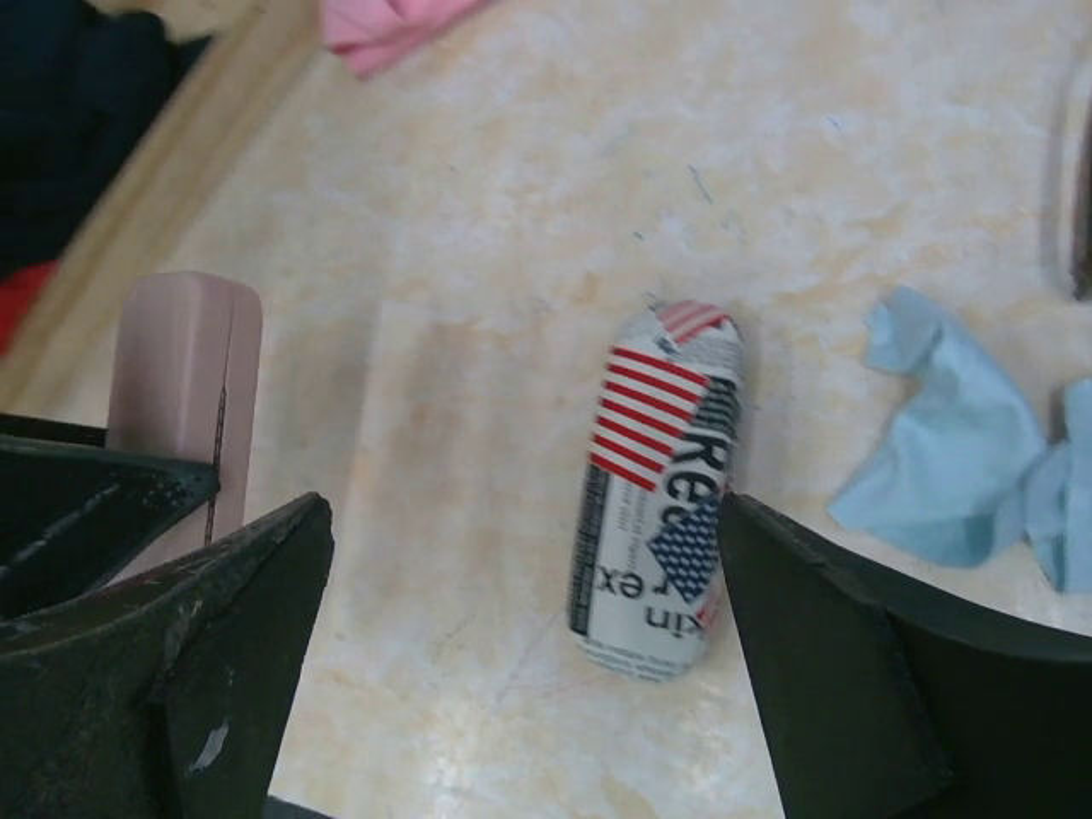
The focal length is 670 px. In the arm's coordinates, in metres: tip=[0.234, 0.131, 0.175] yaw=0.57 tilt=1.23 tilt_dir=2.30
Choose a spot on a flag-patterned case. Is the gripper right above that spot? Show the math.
Flag-patterned case: pixel (657, 497)
Where the gripper would land: (665, 561)
Offset right in the picture ≈ -0.002 m
Offset up in the picture ≈ 0.025 m
Picture right, in the arm's axes = (cos(yaw), sin(yaw)) = (cos(0.57), sin(0.57)) = (0.842, 0.540)
Picture up, in the arm's axes = (-sin(yaw), cos(yaw)) = (-0.540, 0.842)
Move = offset right · picture right + offset up · picture up = -0.002 · (0.842, 0.540) + 0.025 · (-0.540, 0.842) = (-0.015, 0.020) m
Target = tip + move = (0.234, 0.131) + (-0.015, 0.020) = (0.219, 0.151) m
Distance to move = √((-0.015)² + 0.020²) = 0.025 m
Lined up (within 0.02 m)? 0.025 ≥ 0.02, so no
